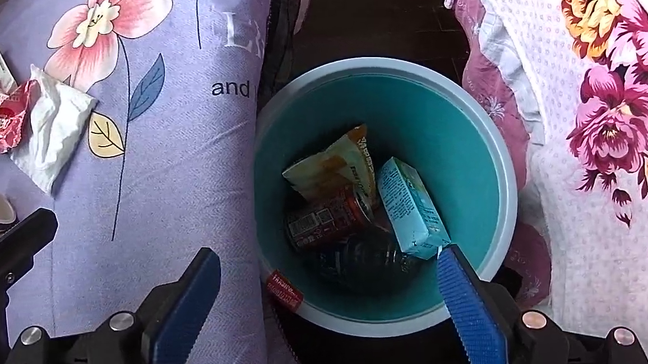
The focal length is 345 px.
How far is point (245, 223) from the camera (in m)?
0.210
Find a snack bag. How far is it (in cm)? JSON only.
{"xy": [330, 167], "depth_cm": 38.9}
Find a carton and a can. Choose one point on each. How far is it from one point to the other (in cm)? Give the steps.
Carton: at (410, 209), depth ≈ 36.7 cm
Can: at (330, 220), depth ≈ 38.8 cm
Difference across the image ≈ 8.9 cm
Depth difference = 38.8 − 36.7 = 2.1 cm
Straight-line distance = √(difference across the image² + depth difference²) = √(8.9² + 2.1²) = 9.1 cm
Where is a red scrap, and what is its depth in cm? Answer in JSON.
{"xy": [284, 287], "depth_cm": 24.3}
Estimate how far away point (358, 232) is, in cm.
39.9
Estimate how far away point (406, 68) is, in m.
0.298
